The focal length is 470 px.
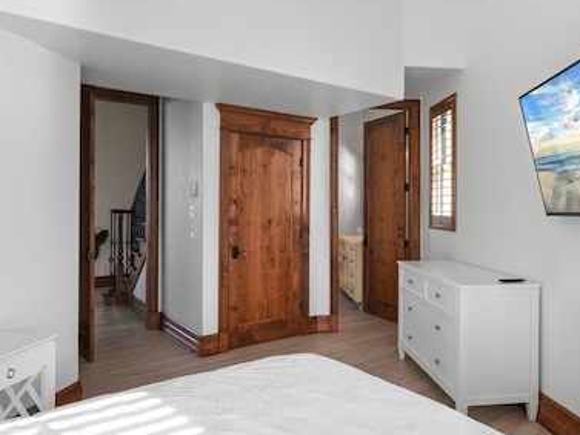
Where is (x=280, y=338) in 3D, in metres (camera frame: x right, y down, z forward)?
(-0.07, 1.14, 4.56)

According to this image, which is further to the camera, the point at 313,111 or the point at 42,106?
the point at 313,111

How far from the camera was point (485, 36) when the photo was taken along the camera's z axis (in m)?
3.25

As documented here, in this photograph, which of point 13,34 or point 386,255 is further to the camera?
point 386,255

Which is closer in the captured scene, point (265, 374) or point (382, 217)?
point (265, 374)

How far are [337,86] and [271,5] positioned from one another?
0.72 metres

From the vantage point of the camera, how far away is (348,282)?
618 centimetres

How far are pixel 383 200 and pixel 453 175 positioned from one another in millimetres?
1318

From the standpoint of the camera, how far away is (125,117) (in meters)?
6.94

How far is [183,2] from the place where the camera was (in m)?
2.53

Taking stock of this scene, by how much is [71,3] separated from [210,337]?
283cm

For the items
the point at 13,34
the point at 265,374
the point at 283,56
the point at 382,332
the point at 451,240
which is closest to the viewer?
the point at 265,374

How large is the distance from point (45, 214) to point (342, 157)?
4.67m

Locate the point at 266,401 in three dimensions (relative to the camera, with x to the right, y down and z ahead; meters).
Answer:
(-0.07, 0.58, 1.55)

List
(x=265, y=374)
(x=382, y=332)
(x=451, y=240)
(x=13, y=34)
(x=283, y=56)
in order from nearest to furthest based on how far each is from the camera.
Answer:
(x=265, y=374) < (x=13, y=34) < (x=283, y=56) < (x=451, y=240) < (x=382, y=332)

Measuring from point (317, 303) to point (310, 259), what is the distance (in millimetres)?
464

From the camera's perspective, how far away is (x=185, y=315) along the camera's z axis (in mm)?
4443

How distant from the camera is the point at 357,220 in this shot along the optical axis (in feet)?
23.3

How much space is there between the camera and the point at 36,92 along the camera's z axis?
268 centimetres

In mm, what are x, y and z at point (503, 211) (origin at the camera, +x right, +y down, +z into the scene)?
(1468, -44, 3072)

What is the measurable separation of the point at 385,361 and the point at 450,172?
168cm

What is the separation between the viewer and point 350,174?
697 centimetres

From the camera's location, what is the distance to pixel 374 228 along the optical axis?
17.4ft
